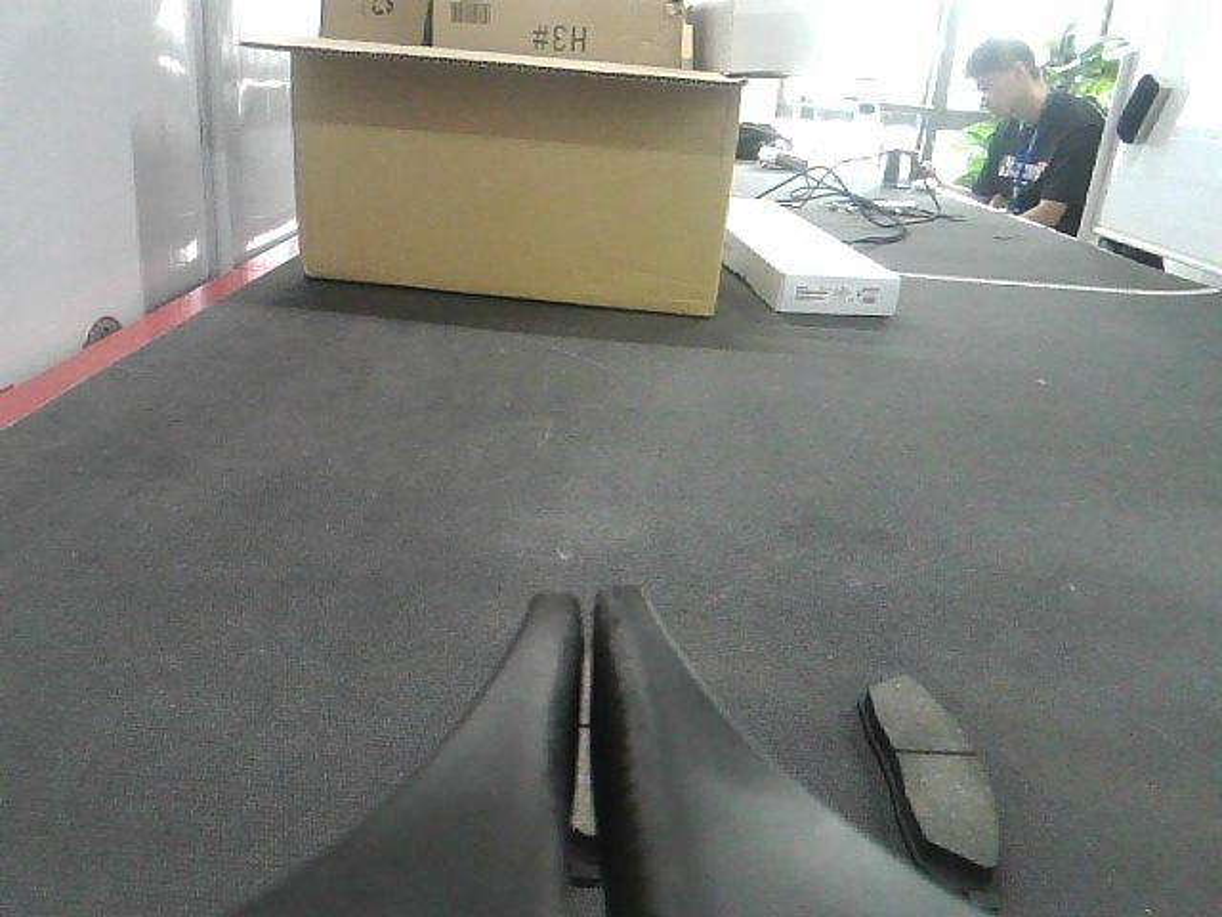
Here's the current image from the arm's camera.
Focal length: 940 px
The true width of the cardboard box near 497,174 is 24.9 cm.
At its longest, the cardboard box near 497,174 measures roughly 45.2 cm.
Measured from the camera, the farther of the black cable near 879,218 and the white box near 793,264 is the black cable.
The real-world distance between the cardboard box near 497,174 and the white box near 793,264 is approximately 36.4 cm.
